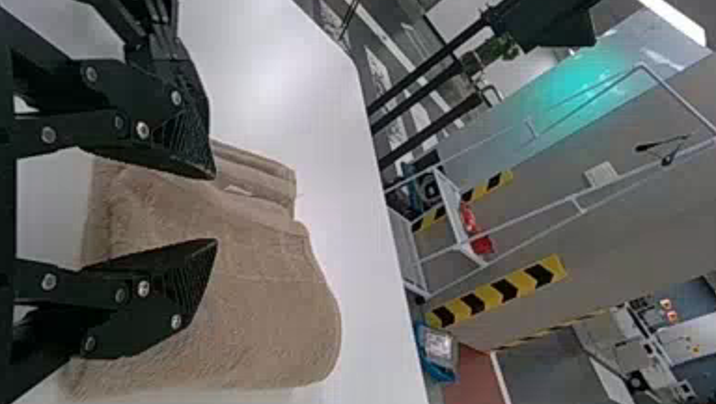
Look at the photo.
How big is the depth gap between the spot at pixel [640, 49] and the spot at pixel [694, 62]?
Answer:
1.0 ft
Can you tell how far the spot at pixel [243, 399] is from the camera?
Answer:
0.9 ft
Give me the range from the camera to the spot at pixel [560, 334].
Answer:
16.4 ft
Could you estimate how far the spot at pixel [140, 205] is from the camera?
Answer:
0.8 ft
